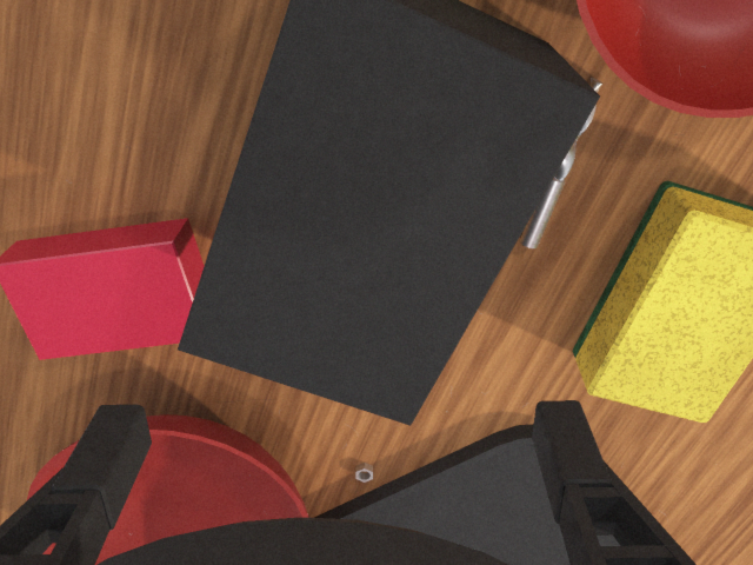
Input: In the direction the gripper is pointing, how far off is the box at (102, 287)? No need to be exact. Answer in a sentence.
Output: For the fingertips to be even with the box at (102, 287), the arm must advance 6 in.
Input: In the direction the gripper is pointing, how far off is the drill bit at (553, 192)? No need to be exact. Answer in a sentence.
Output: For the fingertips to be even with the drill bit at (553, 192), the arm must advance 6 in.
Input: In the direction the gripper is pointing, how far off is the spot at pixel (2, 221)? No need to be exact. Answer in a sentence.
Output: For the fingertips to be even with the spot at pixel (2, 221), the arm must advance 7 in.
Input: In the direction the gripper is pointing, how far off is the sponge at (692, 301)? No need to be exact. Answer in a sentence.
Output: For the fingertips to be even with the sponge at (692, 301), the arm must advance 5 in.
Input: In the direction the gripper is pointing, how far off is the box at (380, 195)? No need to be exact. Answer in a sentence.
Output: For the fingertips to be even with the box at (380, 195), the arm must advance 3 in.
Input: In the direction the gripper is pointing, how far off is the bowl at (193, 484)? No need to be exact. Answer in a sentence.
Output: For the fingertips to be even with the bowl at (193, 484), the arm must advance 7 in.
